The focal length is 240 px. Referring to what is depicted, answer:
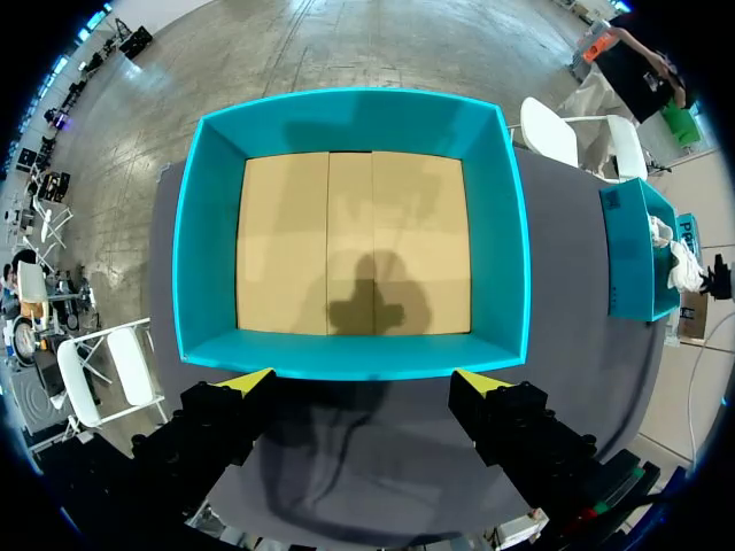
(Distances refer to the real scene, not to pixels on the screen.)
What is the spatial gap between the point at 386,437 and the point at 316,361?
23.0 cm

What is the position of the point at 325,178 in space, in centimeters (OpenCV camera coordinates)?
(-6.0, -15.4, 33.8)

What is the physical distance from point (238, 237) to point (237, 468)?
1.537 feet

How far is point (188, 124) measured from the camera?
1131mm

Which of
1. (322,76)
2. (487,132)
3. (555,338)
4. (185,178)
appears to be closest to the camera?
(185,178)

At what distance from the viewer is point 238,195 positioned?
1.080 feet

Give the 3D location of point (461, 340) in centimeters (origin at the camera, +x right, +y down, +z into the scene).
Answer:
(12.8, 7.9, 30.0)

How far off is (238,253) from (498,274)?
1.199 feet

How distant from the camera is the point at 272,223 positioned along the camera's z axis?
1.107 ft

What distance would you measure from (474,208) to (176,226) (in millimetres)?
383

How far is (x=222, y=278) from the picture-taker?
11.76 inches

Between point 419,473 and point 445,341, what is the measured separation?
286 millimetres

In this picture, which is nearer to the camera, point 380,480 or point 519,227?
point 519,227

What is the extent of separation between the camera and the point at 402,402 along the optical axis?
1.123 feet

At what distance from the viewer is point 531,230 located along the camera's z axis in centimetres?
34.4

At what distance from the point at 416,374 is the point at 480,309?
6.43 inches

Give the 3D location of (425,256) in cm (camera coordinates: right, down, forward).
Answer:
(8.6, -3.5, 33.9)

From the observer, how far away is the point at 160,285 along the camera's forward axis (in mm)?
341

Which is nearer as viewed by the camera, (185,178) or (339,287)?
(185,178)

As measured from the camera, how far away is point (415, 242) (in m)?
0.339

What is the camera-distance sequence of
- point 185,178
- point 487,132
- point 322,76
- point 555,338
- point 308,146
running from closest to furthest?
point 185,178 < point 487,132 < point 308,146 < point 555,338 < point 322,76

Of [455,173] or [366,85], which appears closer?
[455,173]

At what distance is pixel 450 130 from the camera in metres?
0.264
